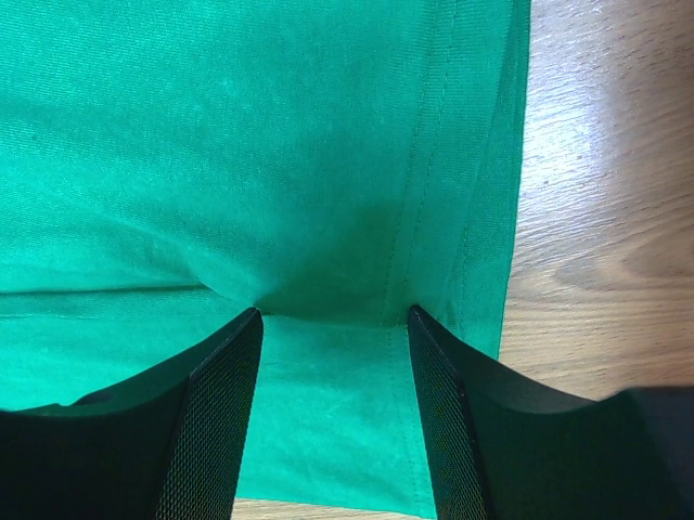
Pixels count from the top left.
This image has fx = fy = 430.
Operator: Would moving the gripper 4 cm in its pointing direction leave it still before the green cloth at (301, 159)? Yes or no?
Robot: No
